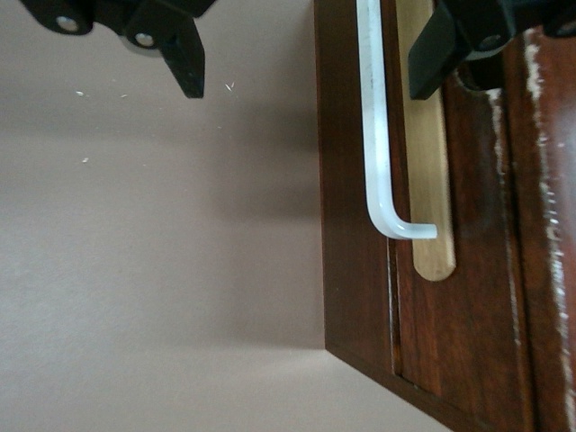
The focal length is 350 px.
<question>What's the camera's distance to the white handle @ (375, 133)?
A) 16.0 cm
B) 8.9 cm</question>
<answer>A) 16.0 cm</answer>
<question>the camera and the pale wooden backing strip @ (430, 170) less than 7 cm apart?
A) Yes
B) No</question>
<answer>B) No</answer>
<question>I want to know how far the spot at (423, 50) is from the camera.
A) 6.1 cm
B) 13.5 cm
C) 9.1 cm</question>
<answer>B) 13.5 cm</answer>
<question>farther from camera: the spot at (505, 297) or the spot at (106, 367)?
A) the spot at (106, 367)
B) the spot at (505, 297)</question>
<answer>A) the spot at (106, 367)</answer>
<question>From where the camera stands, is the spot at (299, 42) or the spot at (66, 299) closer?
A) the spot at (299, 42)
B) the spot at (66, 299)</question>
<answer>B) the spot at (66, 299)</answer>
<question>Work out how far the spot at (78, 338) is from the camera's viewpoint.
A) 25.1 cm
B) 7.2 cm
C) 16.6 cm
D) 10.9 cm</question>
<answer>A) 25.1 cm</answer>
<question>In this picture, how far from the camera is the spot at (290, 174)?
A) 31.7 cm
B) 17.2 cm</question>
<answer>A) 31.7 cm</answer>
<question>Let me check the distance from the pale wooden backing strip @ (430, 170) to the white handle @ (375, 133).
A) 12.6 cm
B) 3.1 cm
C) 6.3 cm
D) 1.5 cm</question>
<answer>B) 3.1 cm</answer>
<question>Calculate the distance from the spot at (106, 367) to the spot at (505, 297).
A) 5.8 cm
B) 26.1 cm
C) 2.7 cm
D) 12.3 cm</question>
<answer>B) 26.1 cm</answer>
